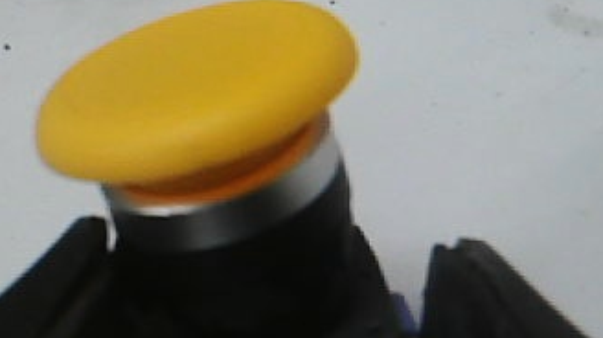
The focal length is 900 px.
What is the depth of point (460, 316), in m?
0.10
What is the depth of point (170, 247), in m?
0.10
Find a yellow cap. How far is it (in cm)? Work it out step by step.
Position in the image: (210, 87)
Opposite edges: (38, 141), (353, 44)
Apparent size = √((353 - 38)² + (141 - 44)²) = 330 px
Actual size ≈ 3.8 cm
Depth = focal length × actual size / apparent size = 900 × 3.8 / 330 = 10.4 cm
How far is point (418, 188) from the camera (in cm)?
18.1
